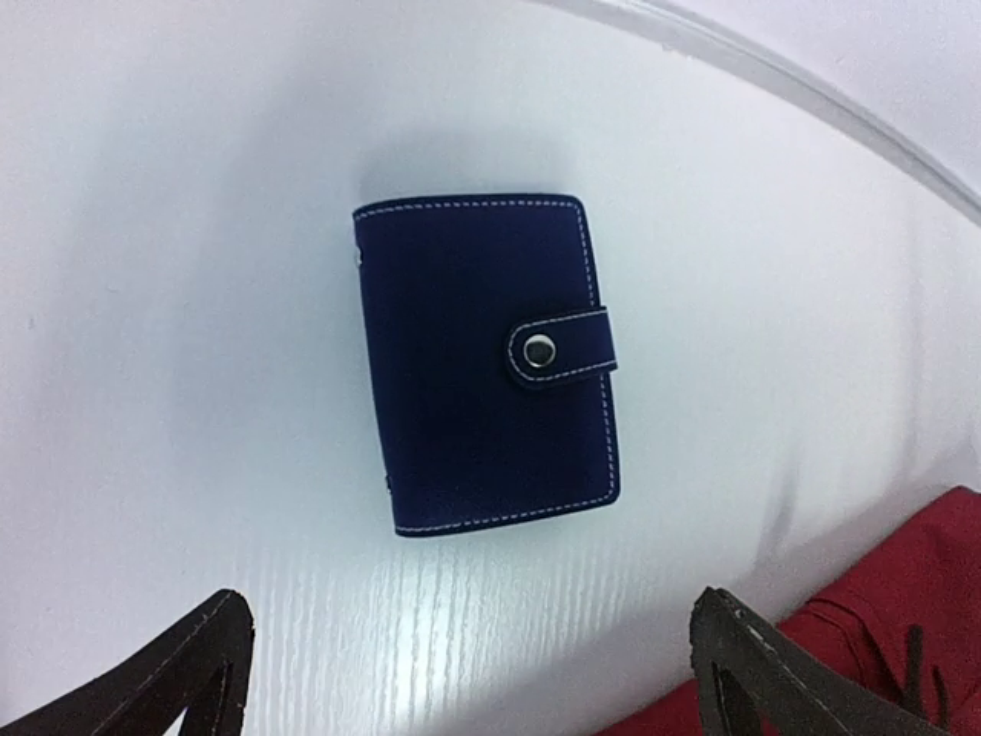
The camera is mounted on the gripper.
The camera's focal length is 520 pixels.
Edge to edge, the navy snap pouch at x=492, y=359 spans 7.9 cm.
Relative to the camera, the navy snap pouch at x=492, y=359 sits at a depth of 16.4 cm.
